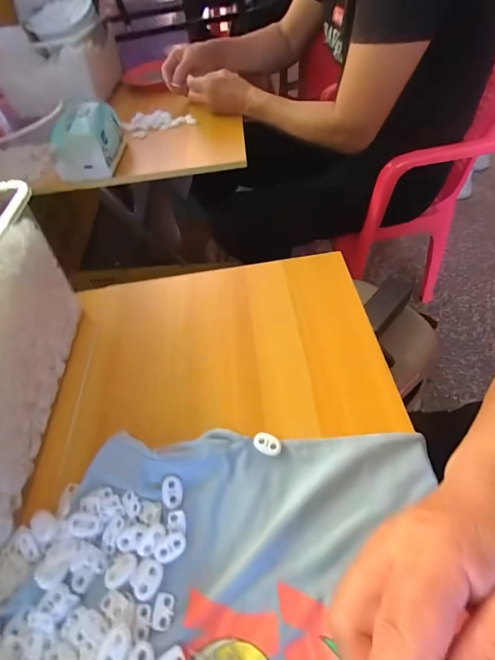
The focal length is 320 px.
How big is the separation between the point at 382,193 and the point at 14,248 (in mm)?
629

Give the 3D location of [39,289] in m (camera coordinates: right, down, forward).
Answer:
(-0.198, -0.039, 0.305)

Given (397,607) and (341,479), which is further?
(341,479)

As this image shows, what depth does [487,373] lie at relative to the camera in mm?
855

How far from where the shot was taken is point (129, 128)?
2.306ft

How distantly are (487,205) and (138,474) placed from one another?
1.547 m

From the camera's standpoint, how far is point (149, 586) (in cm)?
21.4

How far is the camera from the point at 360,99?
1.722ft

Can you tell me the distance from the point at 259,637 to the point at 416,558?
0.129 meters

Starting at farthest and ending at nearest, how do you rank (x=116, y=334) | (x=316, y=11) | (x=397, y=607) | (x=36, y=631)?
1. (x=316, y=11)
2. (x=116, y=334)
3. (x=36, y=631)
4. (x=397, y=607)

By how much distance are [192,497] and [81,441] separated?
0.439 feet

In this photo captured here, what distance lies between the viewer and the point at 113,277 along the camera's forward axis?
2.886ft

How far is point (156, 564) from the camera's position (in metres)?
0.221

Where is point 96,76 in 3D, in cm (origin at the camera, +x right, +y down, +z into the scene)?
(-36.7, -61.7, 77.8)

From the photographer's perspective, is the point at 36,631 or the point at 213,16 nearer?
the point at 36,631

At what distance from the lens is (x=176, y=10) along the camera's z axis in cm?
161.4

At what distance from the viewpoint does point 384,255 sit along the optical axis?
113.0 centimetres

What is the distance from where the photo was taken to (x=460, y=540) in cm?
13.2

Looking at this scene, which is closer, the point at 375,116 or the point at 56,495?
the point at 56,495

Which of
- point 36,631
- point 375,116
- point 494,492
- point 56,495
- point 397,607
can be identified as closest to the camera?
point 397,607

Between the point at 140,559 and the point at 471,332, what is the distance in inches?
39.72

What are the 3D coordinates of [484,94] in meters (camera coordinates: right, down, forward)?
(0.526, -0.523, 0.710)
